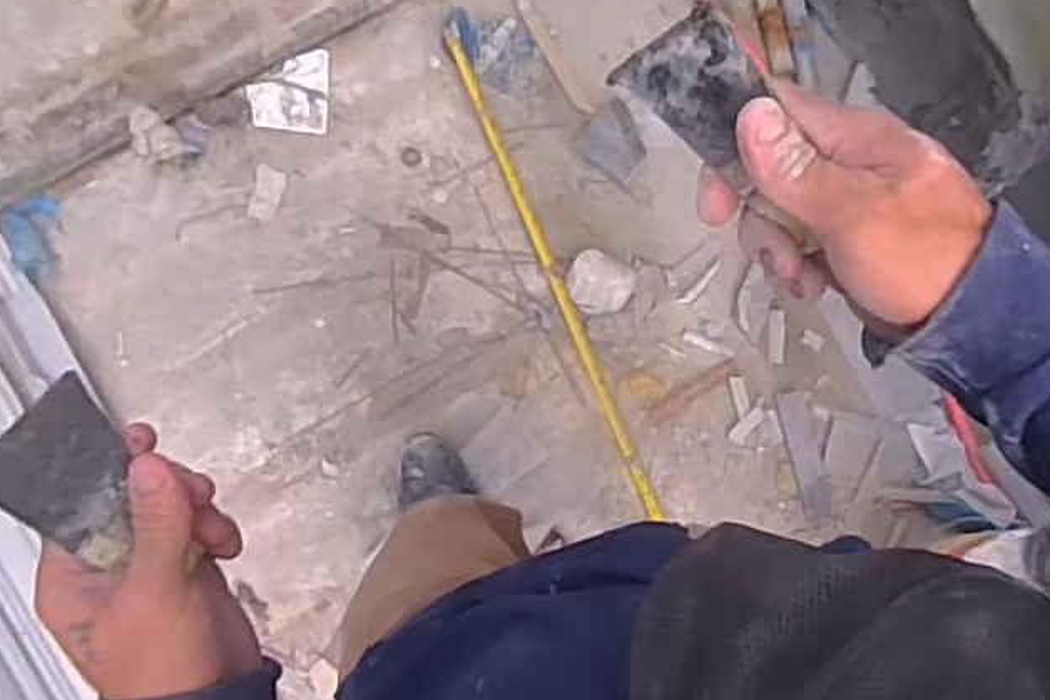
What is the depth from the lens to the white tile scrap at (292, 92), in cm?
148.5
